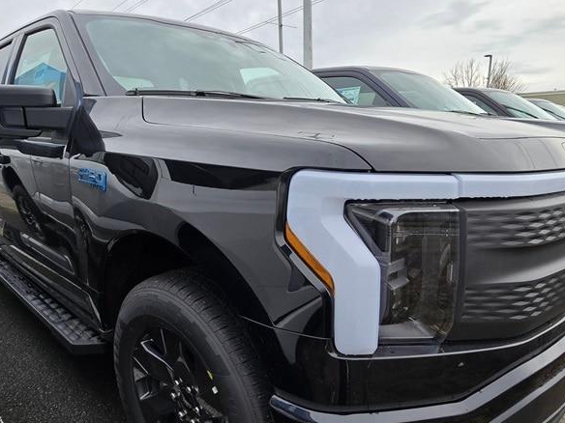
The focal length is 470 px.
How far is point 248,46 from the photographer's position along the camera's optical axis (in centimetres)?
304

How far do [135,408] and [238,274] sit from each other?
949mm

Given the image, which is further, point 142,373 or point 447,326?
point 142,373

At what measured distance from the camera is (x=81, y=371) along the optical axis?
9.21ft

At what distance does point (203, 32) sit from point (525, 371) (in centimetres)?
247

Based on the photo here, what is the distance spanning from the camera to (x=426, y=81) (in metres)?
5.03

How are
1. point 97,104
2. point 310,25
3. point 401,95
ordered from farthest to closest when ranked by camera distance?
point 310,25
point 401,95
point 97,104

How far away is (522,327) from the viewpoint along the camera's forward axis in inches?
47.8

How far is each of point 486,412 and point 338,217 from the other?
0.64 meters

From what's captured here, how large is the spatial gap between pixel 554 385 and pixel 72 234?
76.6 inches

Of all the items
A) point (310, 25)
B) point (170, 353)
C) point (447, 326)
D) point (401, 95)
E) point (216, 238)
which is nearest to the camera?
point (447, 326)

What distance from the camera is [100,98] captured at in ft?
6.62

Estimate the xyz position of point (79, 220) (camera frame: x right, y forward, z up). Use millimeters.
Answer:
(-857, 2025, -43)

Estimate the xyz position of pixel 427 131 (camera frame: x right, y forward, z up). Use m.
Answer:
(0.38, 1.25, 0.21)

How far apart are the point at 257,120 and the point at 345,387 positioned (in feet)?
2.79

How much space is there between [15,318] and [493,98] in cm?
571

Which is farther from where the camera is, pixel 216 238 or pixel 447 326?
pixel 216 238

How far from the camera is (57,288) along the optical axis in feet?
8.14

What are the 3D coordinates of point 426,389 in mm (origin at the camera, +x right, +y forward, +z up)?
(358, 1128, -444)

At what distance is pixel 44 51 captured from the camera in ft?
8.58

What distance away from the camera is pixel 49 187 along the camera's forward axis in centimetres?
227

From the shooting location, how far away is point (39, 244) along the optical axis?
2.56 meters

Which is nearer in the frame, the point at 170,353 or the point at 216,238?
the point at 216,238
